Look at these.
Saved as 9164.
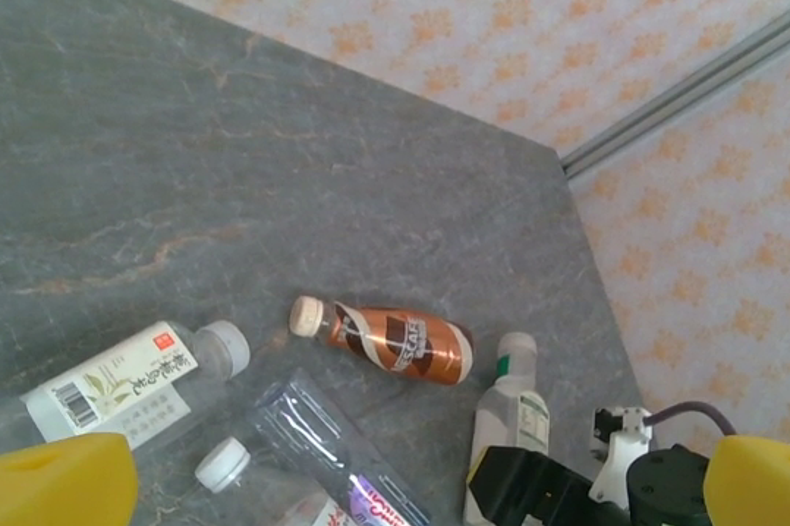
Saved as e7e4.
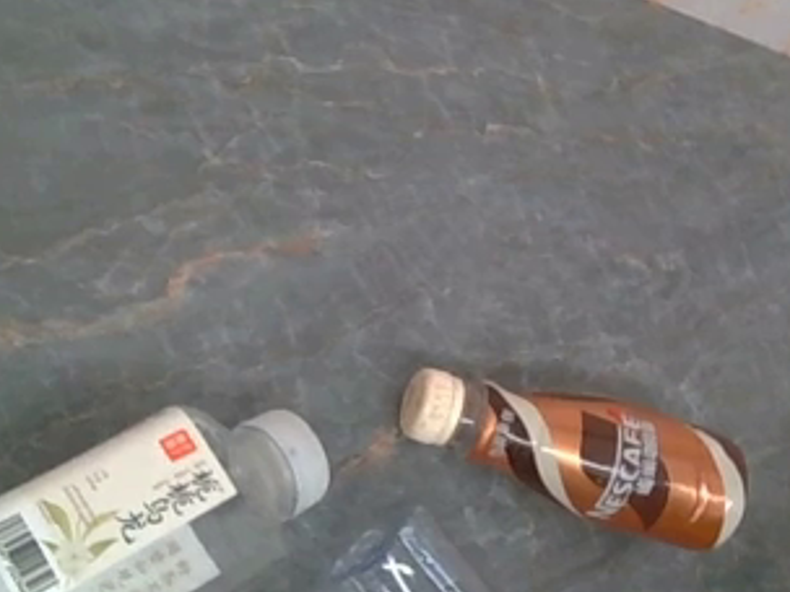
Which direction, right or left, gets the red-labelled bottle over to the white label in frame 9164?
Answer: Left.
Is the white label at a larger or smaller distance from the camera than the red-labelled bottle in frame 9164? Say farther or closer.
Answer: Closer.
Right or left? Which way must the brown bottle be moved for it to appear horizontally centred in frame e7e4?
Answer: Left.
